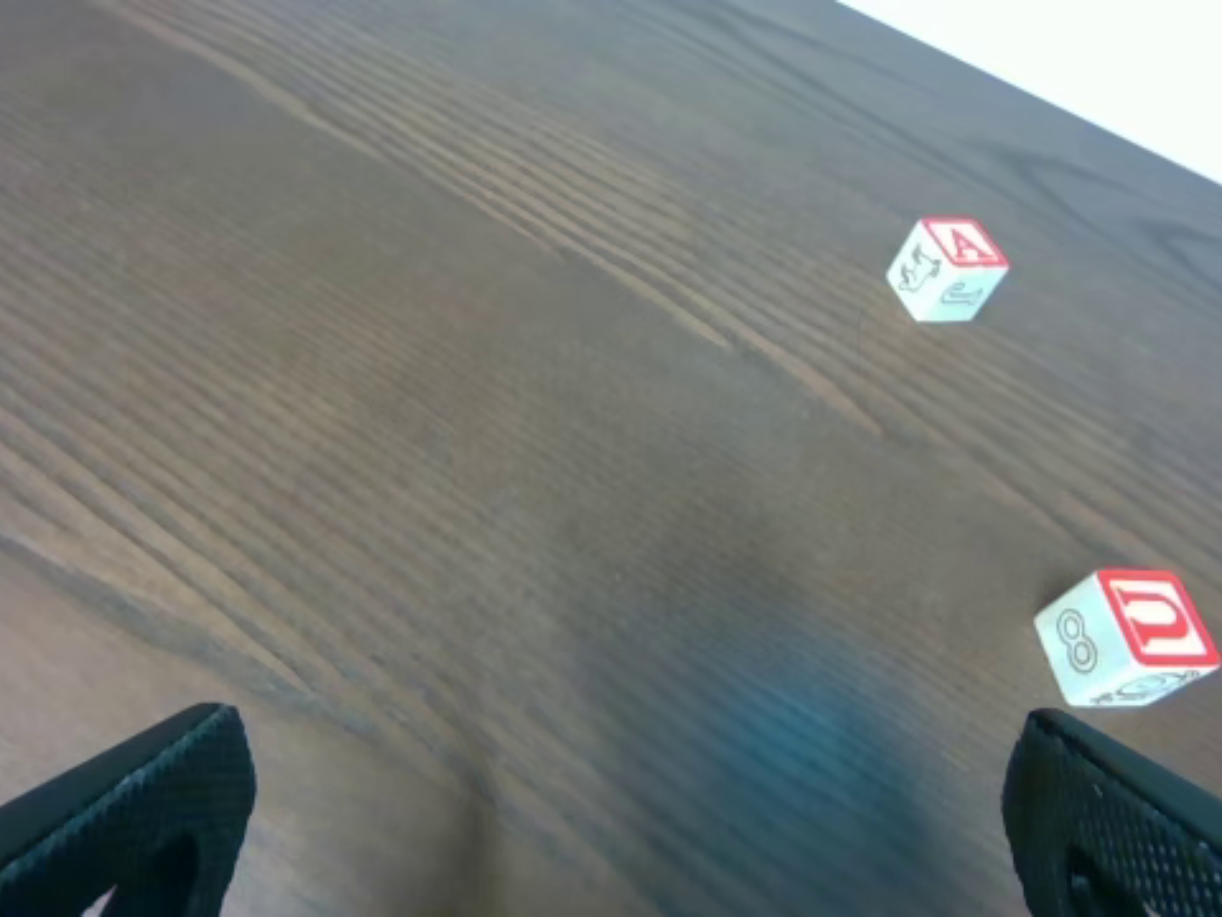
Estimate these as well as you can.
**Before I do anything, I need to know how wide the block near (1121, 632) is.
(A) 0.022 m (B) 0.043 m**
B

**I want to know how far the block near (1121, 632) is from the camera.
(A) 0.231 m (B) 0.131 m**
A

